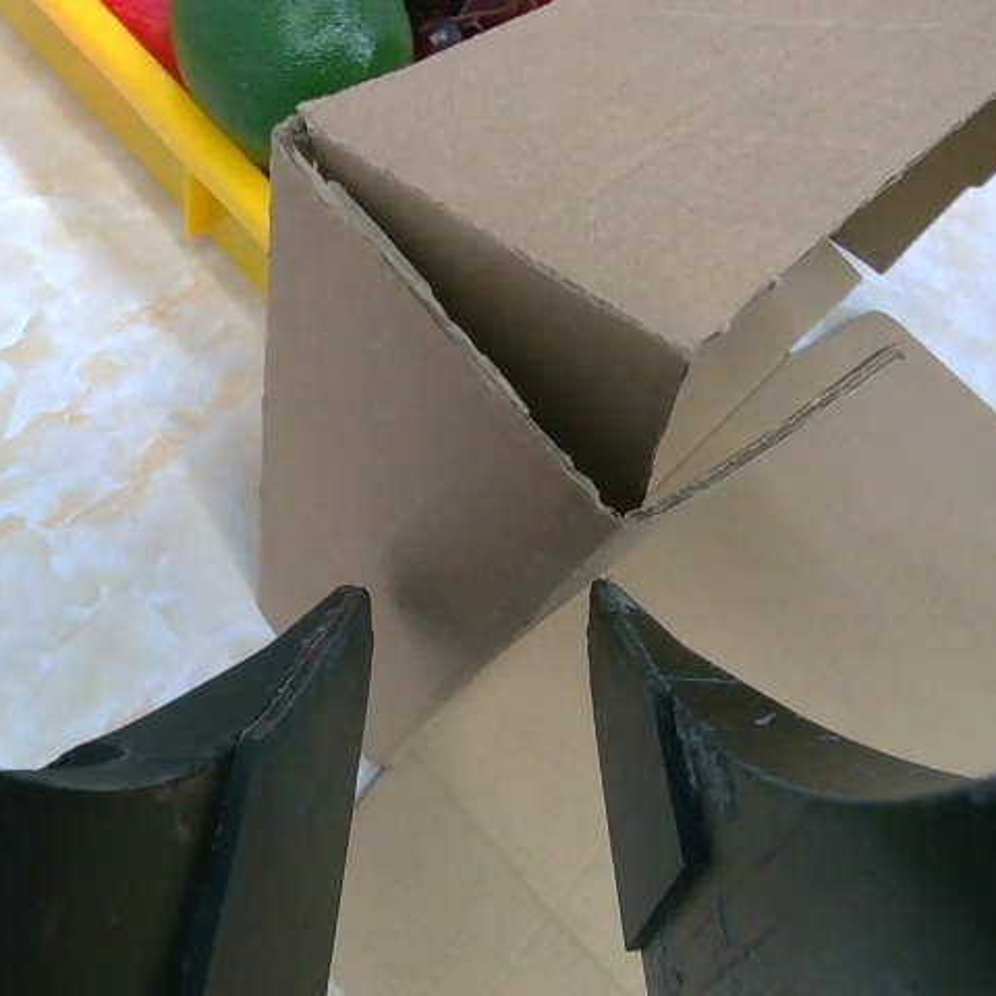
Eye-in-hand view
Measured from the camera, the yellow fruit tray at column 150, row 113 is 242 mm away.
The arm's lateral step to align the jaws with the yellow fruit tray is 99 mm left.
